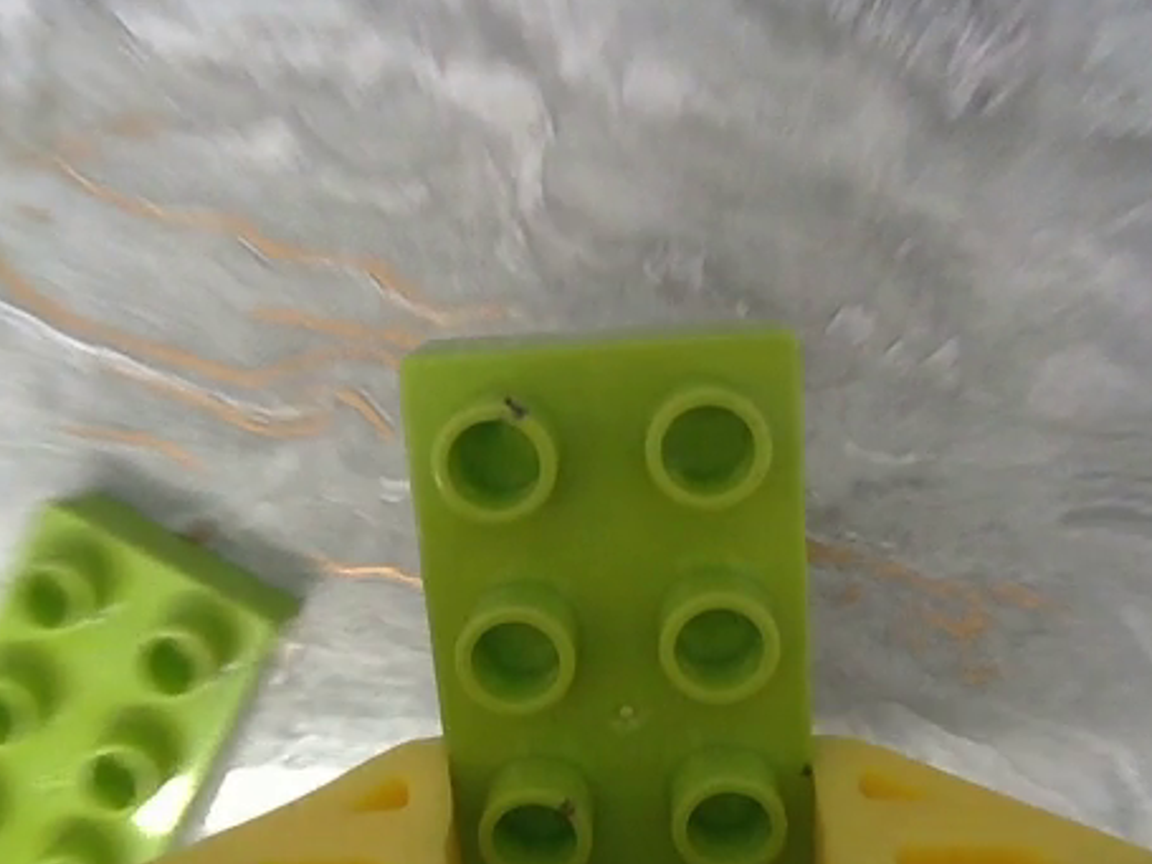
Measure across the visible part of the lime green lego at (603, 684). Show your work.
Physical span ≈ 2.9 cm
Opposite edges: (441, 690), (808, 677)
Span in the image = sqrt((808 - 441)^2 + (690 - 677)^2) = 367 px
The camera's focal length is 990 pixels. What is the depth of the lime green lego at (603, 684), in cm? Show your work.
Depth = focal length * physical span / span in the image = 990 * 2.9 / 367 = 7.8 cm
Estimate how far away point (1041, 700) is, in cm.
12.3
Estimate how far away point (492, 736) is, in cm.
7.9
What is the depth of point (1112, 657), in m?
0.123
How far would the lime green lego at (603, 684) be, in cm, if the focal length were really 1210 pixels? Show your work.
Depth = focal length * physical span / span in the image = 1210 * 2.9 / 367 = 9.6 cm
